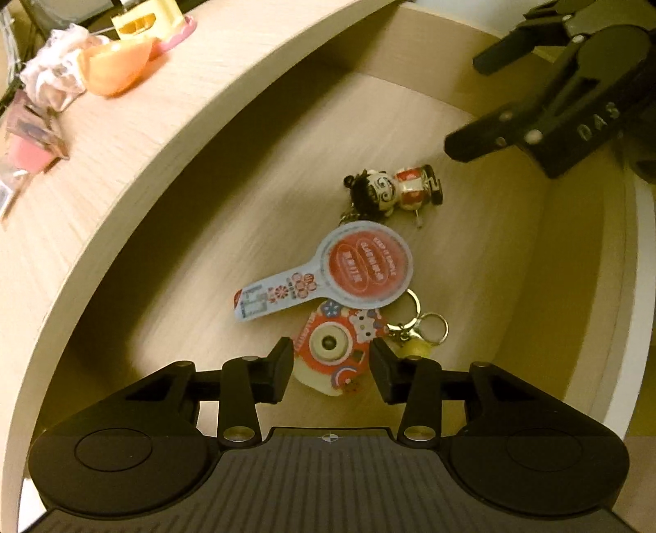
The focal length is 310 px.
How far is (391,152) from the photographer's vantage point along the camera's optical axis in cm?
24.6

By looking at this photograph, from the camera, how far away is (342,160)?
0.800 feet

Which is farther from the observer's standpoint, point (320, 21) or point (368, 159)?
point (368, 159)

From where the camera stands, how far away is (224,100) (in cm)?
12.7

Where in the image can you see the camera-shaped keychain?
(328, 347)

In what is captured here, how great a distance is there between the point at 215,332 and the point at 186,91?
0.15m

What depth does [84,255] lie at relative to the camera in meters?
0.10

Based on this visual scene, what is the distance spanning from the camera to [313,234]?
22.0 cm

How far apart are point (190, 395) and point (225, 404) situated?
16mm

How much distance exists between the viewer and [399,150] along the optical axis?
0.25 m

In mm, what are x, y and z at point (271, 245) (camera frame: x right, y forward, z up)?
(-44, 219, 18)

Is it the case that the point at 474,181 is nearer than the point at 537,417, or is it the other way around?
the point at 537,417

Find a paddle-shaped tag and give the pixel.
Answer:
[328,274]

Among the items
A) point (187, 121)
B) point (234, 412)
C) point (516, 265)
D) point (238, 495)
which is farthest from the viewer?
point (516, 265)

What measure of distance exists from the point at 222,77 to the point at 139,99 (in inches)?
2.17

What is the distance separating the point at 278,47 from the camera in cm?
13.7

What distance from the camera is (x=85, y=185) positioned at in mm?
106

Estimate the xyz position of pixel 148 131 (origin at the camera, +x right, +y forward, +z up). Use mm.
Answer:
(-89, 115, 67)

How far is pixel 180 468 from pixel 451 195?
0.24 meters

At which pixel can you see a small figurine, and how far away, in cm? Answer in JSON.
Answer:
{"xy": [393, 193], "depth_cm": 21.2}
